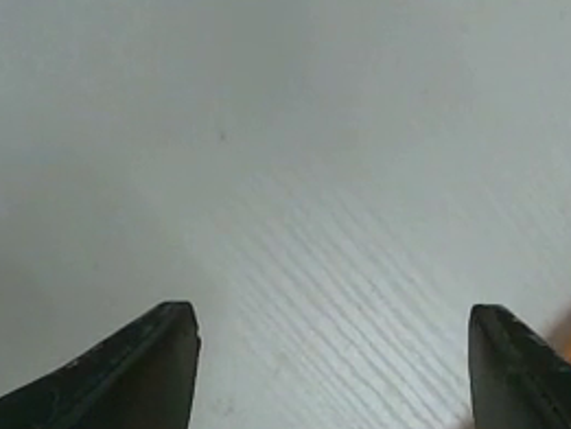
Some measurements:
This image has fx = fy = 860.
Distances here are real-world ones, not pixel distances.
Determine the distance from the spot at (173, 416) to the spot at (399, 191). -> Approximately 0.126 meters.
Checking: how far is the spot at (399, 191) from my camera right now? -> It's about 0.244 meters away.
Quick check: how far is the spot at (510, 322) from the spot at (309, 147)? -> My estimate is 0.118 meters.
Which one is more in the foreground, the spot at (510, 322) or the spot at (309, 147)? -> The spot at (510, 322), by the look of it.
